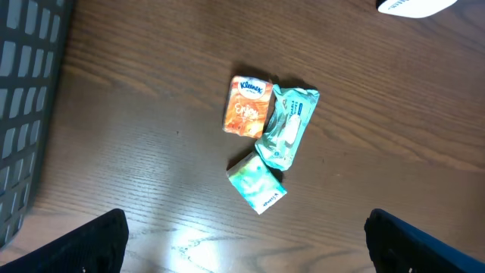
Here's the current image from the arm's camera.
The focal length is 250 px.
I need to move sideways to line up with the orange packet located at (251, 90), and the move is one centimetre right.
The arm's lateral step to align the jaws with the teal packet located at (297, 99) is seven centimetres right.
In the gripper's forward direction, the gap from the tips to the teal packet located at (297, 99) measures twenty-four centimetres.
